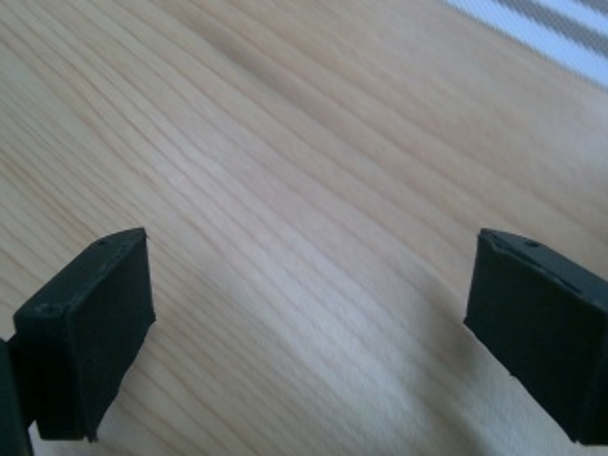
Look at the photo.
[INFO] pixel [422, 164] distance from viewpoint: 13.4 centimetres
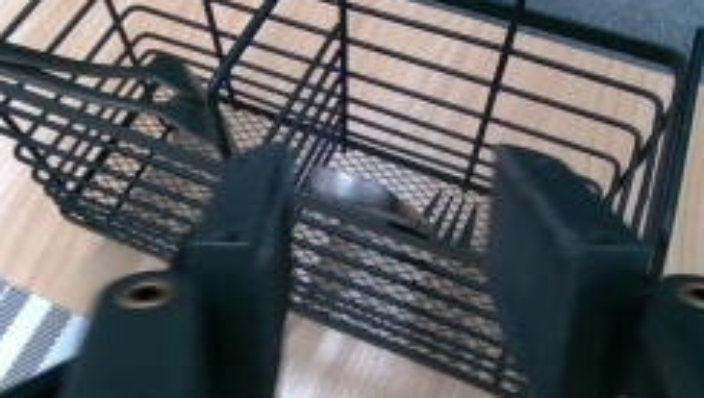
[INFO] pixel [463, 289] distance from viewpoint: 27.3 centimetres
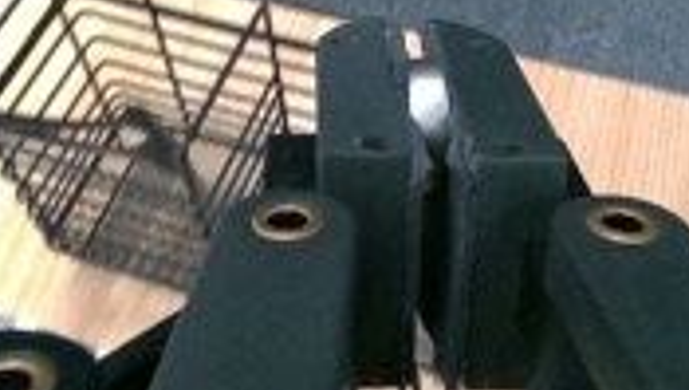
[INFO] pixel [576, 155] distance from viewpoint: 45.8 centimetres
